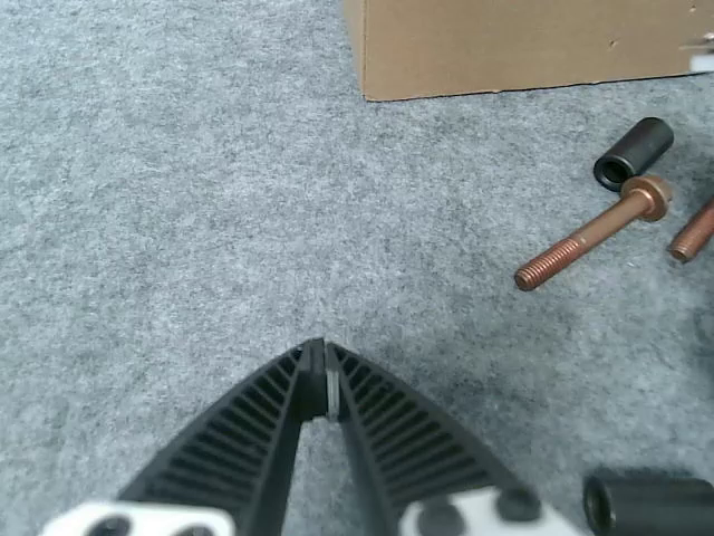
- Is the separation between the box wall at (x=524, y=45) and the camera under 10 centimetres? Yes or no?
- No
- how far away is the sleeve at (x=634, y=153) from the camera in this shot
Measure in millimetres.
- About 212 millimetres from the camera.
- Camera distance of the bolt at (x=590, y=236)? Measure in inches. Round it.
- Approximately 8 inches.
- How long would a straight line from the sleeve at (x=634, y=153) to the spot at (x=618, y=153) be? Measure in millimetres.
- approx 6 millimetres
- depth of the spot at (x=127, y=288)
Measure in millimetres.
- About 197 millimetres from the camera.
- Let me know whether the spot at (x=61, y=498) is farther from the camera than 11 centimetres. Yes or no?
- Yes
